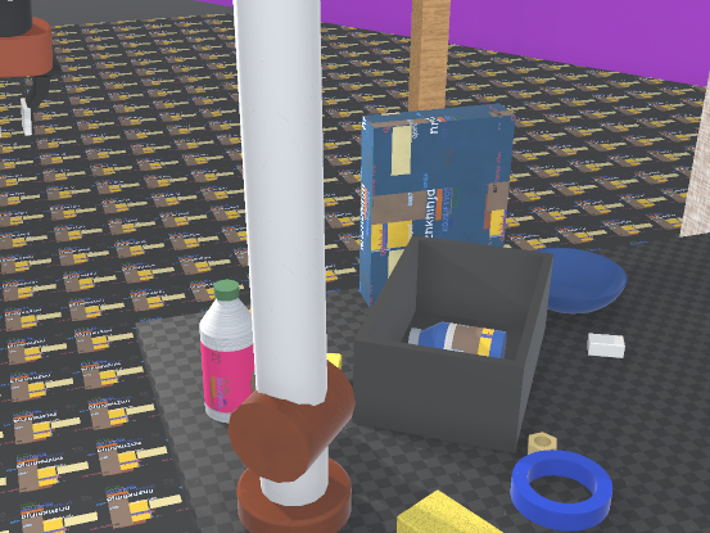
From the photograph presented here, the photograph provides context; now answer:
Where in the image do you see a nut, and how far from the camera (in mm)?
(541,442), 1192 mm

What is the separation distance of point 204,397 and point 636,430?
53.2 centimetres

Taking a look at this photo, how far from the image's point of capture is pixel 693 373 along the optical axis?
1.34 meters

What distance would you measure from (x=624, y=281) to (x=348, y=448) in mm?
527

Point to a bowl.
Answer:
(583,280)

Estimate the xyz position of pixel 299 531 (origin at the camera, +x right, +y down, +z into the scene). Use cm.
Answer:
(-5.7, 27.2, 102.8)

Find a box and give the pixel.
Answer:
(432,183)

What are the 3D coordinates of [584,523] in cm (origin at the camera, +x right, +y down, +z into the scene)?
(24.4, 27.3, 106.7)

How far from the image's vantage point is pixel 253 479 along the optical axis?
3.551ft

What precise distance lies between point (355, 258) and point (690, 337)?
5.325 ft

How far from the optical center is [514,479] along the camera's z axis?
43.53 inches

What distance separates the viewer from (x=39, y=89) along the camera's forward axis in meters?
1.02

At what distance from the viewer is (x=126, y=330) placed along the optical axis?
8.504 feet

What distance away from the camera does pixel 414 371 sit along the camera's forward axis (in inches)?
46.27

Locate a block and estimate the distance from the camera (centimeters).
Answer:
(606, 346), 136.8 centimeters

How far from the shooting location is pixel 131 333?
2581mm

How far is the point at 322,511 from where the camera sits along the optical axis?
3.406 feet

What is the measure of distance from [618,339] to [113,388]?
53.74 inches
